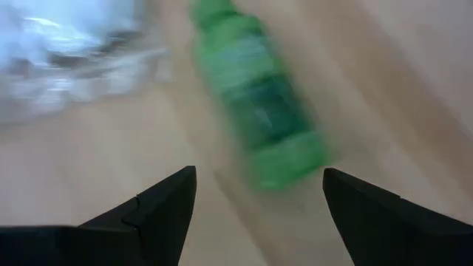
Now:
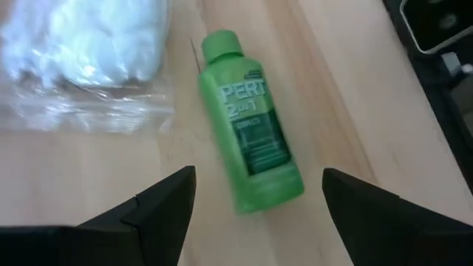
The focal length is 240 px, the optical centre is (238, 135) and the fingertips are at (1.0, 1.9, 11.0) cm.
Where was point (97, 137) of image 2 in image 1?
[99, 100]
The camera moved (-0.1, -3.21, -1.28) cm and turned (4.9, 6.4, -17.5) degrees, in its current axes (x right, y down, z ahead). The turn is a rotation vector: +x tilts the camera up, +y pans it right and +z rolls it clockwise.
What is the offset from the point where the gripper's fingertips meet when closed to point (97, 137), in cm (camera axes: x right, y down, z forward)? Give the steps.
In image 1: (99, 100)
Lens distortion: small
Without the rotation = (99, 100) rotated by (-4.9, -6.4, 17.5) degrees = (79, 72)
Shift in y = 72 - 137 = -65 px
Pixels from centre = 72 - 135 = -63 px
Depth = (focal length · move down - pixels from centre · move ahead) / shift = (240 · (-3.21) - (-63) · (-1.28)) / (-65) = (-770.4 - 80.64) / (-65) = -851.04 / (-65) = 13.1 cm
Right of the camera = (x - centre x) · depth / focal length = (97 - 238) · 13.1 / 240 = -7.7 cm
Down from the camera = (y - centre y) · depth / focal length = (137 - 135) · 13.1 / 240 = 0.1 cm
From the fingertips = (right, down, depth) - fingertips = (-7.7, 0.1, 13.1) - (1.0, 1.9, 11.0) = (-8.7, -1.8, 2.1) cm
Would closing now pinch that exact spot? no
